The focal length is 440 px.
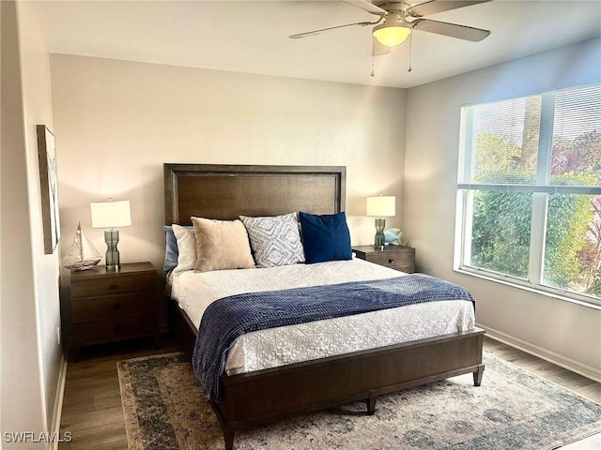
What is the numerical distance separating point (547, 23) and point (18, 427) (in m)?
3.85

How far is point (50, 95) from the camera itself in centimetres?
359

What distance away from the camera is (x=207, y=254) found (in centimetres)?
371

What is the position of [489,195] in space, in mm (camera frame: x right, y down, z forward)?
(1814, -284, 4258)

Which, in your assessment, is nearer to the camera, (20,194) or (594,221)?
(20,194)

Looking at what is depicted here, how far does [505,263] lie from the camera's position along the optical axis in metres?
4.12

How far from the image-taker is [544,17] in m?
2.86

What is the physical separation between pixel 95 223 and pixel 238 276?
49.7 inches

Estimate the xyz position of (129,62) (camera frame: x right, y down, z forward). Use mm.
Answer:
(-1522, -1447, 3945)

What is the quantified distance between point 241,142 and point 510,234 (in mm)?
2687

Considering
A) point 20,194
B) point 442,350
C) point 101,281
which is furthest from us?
point 101,281

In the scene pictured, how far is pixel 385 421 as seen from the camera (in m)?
2.71

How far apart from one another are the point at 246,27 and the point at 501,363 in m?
3.20

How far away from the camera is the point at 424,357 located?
9.60ft

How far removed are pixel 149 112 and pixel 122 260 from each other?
137cm

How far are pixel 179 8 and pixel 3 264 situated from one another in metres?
1.76

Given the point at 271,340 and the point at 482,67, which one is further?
the point at 482,67

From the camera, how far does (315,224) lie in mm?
4234

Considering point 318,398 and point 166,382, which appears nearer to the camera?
point 318,398

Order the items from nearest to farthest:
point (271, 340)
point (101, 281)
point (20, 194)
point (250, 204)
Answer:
point (20, 194), point (271, 340), point (101, 281), point (250, 204)

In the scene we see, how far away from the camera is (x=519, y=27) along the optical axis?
10.00ft

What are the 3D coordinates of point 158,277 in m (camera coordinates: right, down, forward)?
(-1.29, 0.48, 4.02)

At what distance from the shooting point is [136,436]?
2541mm
